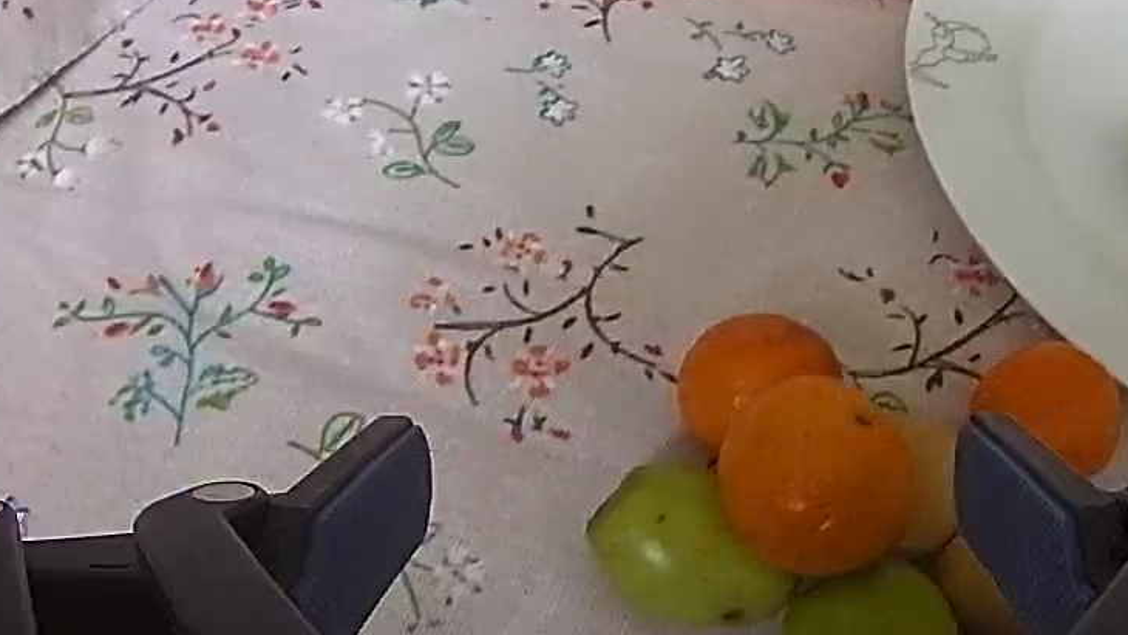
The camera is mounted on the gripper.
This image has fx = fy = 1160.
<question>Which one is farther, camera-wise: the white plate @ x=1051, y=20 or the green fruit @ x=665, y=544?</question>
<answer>I think the white plate.</answer>
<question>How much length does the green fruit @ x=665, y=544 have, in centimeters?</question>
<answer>Approximately 3.1 cm.</answer>
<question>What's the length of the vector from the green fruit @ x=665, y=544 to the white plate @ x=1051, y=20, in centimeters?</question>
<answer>Around 19.8 cm, point to point.</answer>
